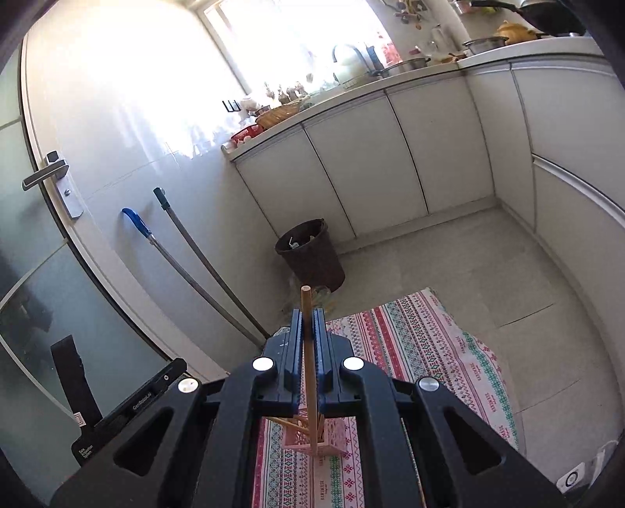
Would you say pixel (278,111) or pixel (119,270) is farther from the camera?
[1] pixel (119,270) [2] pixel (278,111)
2
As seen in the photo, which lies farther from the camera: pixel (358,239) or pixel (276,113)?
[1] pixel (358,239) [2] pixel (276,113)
1
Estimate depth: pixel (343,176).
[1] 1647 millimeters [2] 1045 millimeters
2
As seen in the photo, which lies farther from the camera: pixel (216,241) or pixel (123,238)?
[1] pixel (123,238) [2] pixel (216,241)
2
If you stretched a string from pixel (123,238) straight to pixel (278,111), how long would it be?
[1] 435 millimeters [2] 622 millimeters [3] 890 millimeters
3
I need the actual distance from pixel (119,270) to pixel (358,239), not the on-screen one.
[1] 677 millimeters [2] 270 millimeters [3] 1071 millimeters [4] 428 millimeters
3
